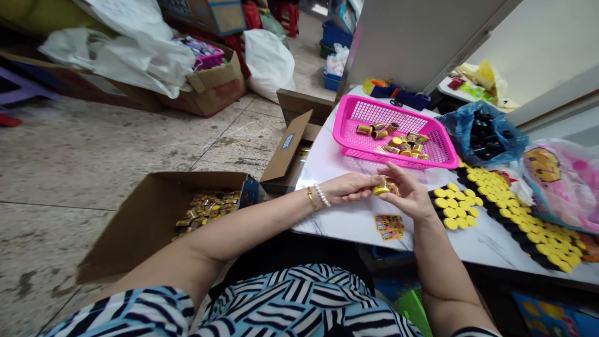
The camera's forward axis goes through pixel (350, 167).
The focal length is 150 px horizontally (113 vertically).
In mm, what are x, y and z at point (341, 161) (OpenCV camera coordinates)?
(-25, -20, 401)

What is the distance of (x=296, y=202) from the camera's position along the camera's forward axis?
10.19 inches

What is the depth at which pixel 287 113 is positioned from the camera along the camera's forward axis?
38.97 inches

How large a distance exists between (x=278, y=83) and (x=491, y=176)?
162.4 cm

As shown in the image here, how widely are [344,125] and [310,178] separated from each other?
252 mm

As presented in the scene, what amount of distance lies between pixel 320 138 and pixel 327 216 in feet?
0.86

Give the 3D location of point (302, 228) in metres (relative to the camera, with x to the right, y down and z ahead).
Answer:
(-0.094, 0.156, 0.291)

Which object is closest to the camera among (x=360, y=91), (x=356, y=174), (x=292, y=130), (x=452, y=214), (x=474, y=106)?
(x=356, y=174)

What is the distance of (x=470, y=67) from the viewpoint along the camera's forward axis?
3.955ft

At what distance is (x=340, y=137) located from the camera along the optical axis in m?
0.33

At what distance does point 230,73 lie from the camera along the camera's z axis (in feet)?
3.32

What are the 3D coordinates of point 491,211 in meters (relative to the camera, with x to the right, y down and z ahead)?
(0.441, 0.186, 0.476)

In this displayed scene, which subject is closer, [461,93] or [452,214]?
[452,214]

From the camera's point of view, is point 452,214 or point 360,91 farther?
point 360,91

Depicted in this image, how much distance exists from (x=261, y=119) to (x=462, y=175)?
1.46 metres

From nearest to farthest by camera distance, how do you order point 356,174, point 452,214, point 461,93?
point 356,174 < point 452,214 < point 461,93

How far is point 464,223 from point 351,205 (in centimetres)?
28.0

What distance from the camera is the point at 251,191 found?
2.358 ft

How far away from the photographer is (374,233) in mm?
324

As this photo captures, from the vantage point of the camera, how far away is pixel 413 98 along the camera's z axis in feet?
2.22

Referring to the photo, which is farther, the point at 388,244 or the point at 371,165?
the point at 371,165

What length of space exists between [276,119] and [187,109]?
1.788 feet

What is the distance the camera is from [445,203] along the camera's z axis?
0.38 metres
